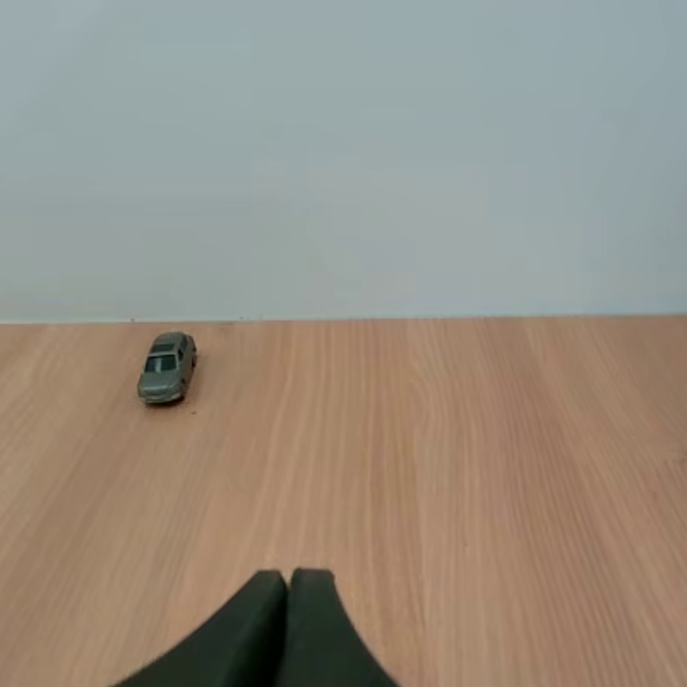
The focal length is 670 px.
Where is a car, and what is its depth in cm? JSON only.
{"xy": [173, 357], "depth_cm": 40.7}
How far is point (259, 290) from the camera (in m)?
0.479
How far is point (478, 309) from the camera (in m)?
0.487
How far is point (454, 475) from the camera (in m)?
0.342
